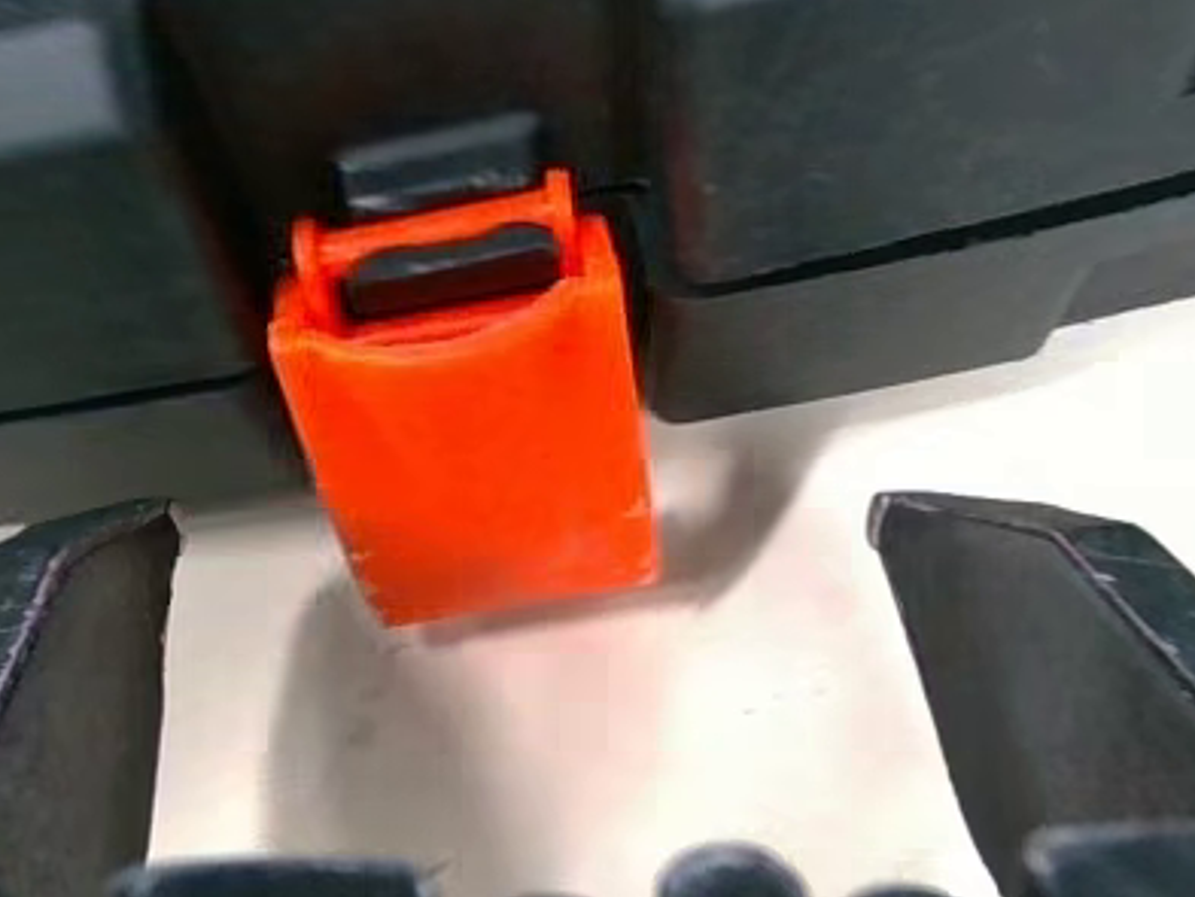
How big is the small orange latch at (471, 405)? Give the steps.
Physical size ≈ 2.7 cm
Edges: (299, 441), (636, 371)
Apparent size = √((636 - 299)² + (441 - 371)²) = 344 px
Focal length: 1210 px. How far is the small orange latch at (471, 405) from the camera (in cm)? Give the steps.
Depth = focal length × physical size / apparent size = 1210 × 2.7 / 344 = 9.5 cm
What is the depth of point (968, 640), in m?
0.09
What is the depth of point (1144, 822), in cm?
6.8
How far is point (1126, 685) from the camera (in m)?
0.07
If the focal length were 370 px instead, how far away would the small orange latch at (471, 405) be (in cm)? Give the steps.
Depth = focal length × physical size / apparent size = 370 × 2.7 / 344 = 2.9 cm
